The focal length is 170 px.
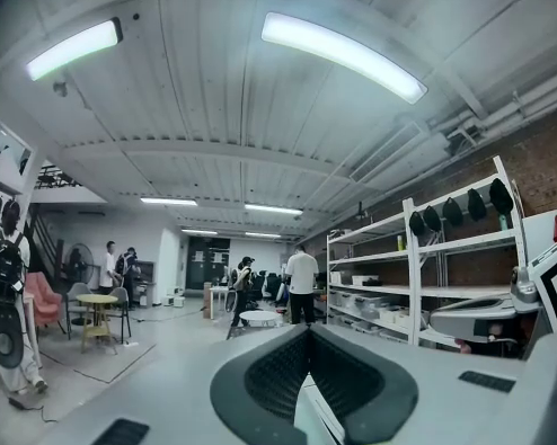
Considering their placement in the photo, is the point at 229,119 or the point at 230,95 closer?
the point at 230,95

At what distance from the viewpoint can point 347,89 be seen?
1.416 m

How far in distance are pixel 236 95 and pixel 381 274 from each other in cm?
323.9

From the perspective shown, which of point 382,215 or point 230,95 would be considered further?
point 382,215

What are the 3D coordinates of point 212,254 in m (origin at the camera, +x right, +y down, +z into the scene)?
(-2.311, 1.056, 5.797)

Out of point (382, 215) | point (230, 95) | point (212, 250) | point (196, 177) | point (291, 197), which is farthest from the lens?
point (212, 250)

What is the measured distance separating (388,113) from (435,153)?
2.554 feet

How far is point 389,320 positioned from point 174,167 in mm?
4102

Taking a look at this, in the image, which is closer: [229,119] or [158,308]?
[229,119]

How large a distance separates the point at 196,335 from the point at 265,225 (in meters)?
3.999

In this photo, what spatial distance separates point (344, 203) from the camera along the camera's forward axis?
4.053 meters

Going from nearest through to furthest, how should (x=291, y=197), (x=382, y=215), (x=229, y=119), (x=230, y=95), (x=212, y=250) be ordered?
(x=230, y=95) < (x=229, y=119) < (x=382, y=215) < (x=291, y=197) < (x=212, y=250)

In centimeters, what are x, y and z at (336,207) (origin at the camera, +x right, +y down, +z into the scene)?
(154.1, -41.7, 439.3)

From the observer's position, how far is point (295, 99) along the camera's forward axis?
5.436 feet

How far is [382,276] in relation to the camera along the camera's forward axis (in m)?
2.406

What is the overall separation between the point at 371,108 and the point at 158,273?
6.199m

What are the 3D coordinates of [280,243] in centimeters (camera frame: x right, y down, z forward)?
(5.3, 80.8, 642.5)

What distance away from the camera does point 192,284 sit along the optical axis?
18.373 feet

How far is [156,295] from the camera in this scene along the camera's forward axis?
442.4 centimetres

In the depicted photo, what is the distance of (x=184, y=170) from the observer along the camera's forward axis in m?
3.051

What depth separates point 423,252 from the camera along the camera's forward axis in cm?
131.3

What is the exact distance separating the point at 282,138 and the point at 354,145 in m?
1.008

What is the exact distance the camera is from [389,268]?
230.0 cm
